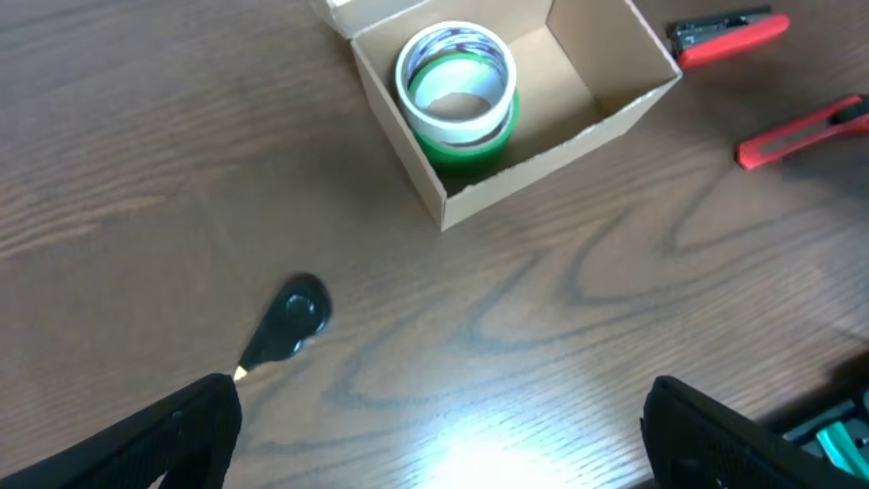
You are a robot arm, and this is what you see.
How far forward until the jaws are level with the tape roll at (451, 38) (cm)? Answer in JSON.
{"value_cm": 30.2}
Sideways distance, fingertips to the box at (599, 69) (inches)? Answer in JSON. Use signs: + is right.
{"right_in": 5.5}
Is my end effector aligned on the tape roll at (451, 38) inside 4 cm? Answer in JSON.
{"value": false}
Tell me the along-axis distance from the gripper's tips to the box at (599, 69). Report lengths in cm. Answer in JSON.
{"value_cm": 33.4}
